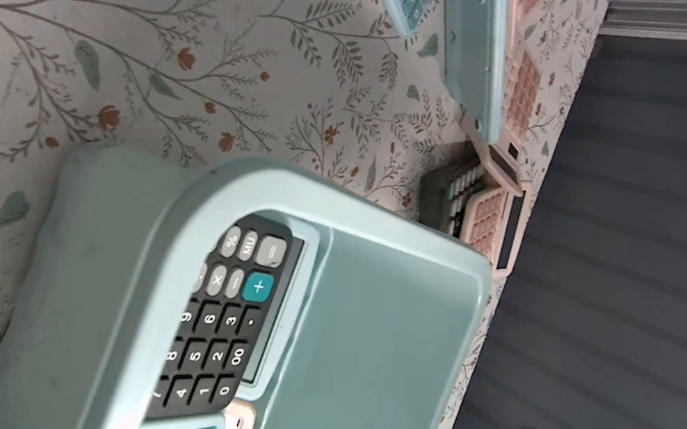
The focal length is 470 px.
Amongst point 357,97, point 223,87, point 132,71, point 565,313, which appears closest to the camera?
point 132,71

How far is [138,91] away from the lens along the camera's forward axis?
0.758 feet

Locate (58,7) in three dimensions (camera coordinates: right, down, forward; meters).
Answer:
(-0.129, -0.088, 0.190)

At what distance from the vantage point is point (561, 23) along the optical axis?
60.3 centimetres

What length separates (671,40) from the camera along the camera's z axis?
74.2cm

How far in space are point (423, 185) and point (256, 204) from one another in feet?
1.190

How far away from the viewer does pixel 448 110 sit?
0.471m

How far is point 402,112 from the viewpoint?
1.365 feet

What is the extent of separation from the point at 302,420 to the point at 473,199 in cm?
27.9

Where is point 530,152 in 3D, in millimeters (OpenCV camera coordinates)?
(234, -77, 651)

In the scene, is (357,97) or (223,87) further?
(357,97)

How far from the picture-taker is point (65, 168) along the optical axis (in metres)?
0.207

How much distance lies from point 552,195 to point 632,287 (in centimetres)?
15.8

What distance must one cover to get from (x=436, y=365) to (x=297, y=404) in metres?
0.098

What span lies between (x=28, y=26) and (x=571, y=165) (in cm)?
77.7

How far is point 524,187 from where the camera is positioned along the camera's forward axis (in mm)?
582

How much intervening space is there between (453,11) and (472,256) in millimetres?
230

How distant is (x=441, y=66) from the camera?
440 millimetres

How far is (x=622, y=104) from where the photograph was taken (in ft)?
2.512

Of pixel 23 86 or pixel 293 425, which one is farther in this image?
pixel 293 425

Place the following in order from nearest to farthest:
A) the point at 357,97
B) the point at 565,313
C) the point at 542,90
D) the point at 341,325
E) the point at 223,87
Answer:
the point at 223,87, the point at 341,325, the point at 357,97, the point at 542,90, the point at 565,313

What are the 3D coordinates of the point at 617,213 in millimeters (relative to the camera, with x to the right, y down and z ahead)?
(385, -5, 751)
